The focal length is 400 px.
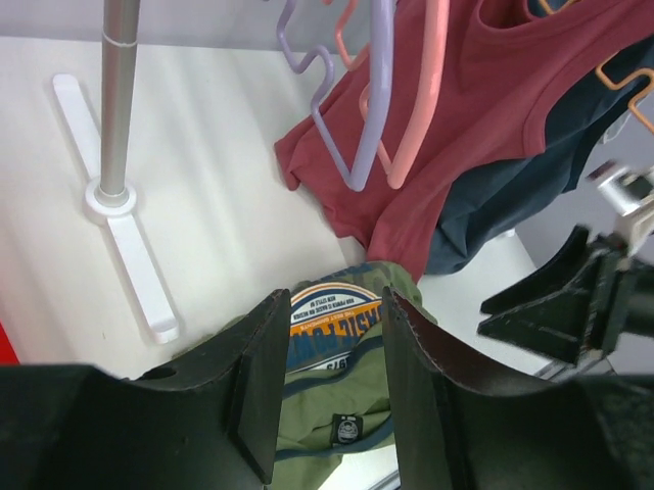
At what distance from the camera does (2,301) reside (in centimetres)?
40.3

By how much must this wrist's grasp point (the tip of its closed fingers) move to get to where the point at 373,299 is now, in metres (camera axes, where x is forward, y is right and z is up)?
(0.372, 0.053, -0.051)

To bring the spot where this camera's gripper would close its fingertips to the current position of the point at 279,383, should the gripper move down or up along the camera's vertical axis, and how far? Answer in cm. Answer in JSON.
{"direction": "down", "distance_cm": 2.3}

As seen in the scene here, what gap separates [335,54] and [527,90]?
50.4cm

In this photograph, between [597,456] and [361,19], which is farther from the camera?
[361,19]

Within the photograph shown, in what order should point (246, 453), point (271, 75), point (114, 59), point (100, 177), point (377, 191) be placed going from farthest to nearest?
point (271, 75) → point (377, 191) → point (100, 177) → point (114, 59) → point (246, 453)

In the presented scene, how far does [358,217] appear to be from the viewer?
0.61 m

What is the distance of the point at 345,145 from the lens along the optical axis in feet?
1.88

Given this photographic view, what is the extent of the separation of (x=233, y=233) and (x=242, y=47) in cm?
37.0

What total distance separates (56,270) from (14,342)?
82mm

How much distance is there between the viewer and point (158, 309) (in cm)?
44.7

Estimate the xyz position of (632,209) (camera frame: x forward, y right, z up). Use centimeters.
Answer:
(28.7, 21.8, 2.6)

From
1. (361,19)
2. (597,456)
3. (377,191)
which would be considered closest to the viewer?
(597,456)

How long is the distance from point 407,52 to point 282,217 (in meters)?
0.28

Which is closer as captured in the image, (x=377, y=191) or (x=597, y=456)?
(x=597, y=456)

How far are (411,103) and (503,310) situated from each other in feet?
0.95

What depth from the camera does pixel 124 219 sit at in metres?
0.47

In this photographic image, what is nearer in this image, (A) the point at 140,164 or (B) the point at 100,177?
(B) the point at 100,177

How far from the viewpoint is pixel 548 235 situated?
807 mm

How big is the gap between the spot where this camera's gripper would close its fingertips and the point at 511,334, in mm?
234

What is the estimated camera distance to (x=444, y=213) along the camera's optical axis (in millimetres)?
611

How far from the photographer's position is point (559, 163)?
0.49 metres

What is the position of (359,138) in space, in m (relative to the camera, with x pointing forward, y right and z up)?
(0.561, 0.038, 0.151)

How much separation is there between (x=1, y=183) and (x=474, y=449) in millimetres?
564

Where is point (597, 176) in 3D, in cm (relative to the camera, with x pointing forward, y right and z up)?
(30.5, 20.5, 5.4)

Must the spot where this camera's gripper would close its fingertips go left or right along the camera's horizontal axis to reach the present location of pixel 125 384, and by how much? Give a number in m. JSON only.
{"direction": "left", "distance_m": 0.023}

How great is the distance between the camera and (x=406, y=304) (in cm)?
12.3
